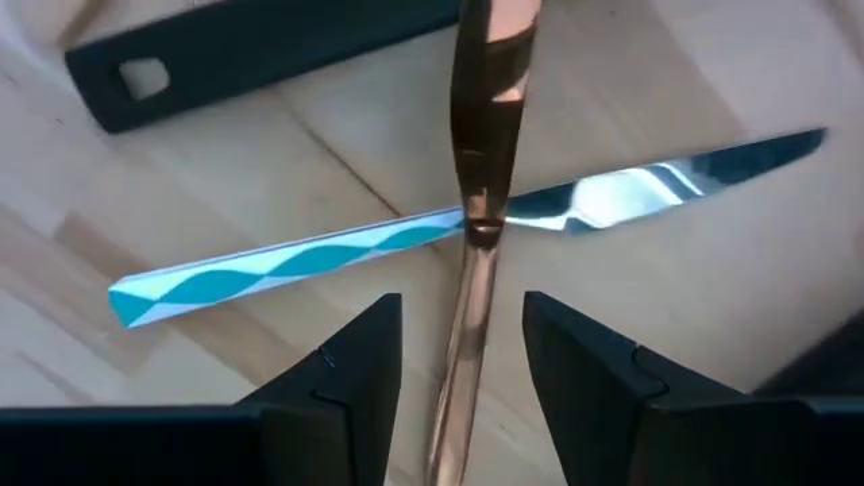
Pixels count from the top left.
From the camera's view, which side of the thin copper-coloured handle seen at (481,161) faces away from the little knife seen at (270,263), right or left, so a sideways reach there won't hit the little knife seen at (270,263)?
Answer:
right
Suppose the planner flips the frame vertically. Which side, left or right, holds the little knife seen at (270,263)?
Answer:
left
